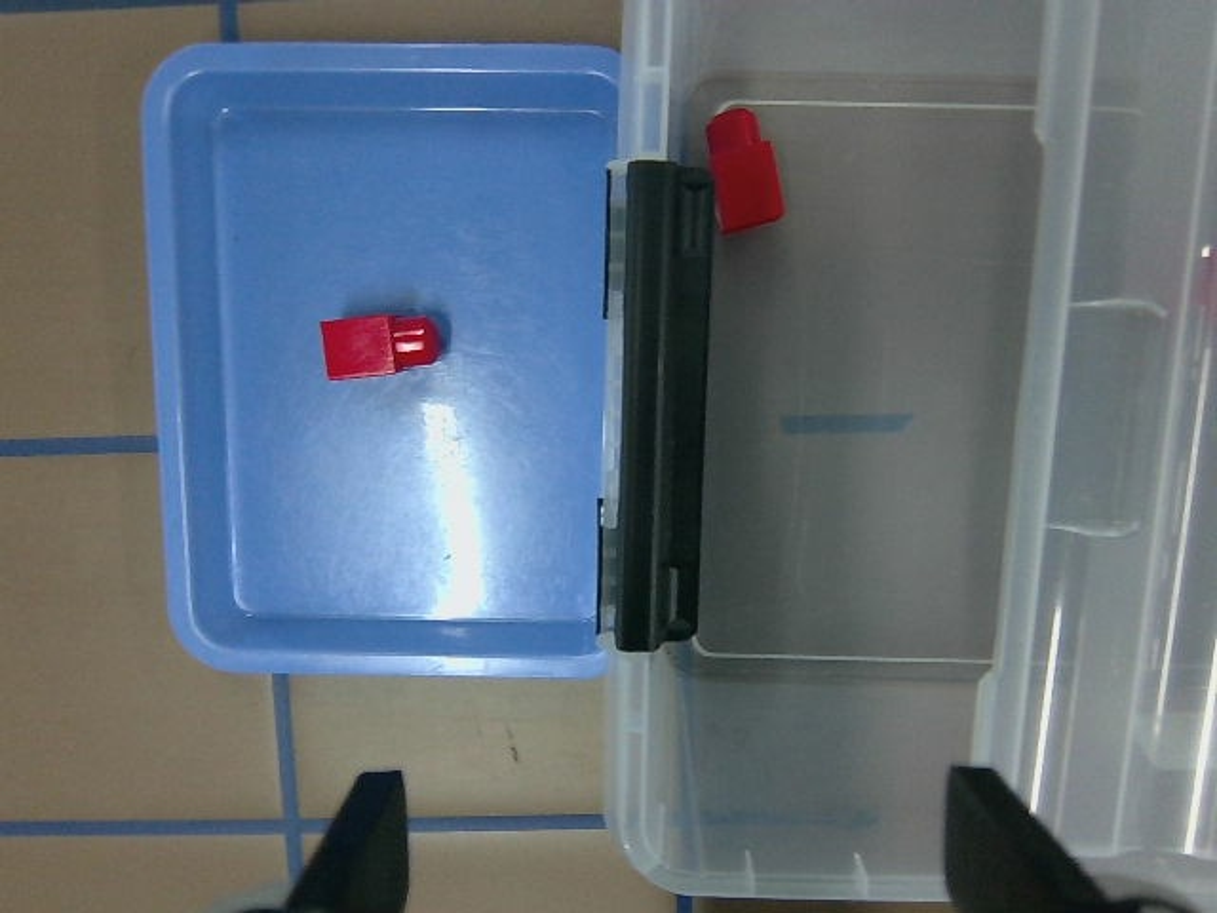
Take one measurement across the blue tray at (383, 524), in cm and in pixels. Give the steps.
Physical size ≈ 33.5 cm
Edges: (375, 671), (380, 45)
Apparent size = √((380 − 375)² + (671 − 45)²) = 626 px
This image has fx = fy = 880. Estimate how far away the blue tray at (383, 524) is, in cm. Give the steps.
Distance = focal length × physical size / apparent size = 880 × 33.5 / 626 = 47.1 cm
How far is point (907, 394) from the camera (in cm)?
48.8
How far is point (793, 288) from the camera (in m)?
0.48
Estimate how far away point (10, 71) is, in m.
0.47
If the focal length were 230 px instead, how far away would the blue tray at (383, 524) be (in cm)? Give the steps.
Distance = focal length × physical size / apparent size = 230 × 33.5 / 626 = 12.3 cm
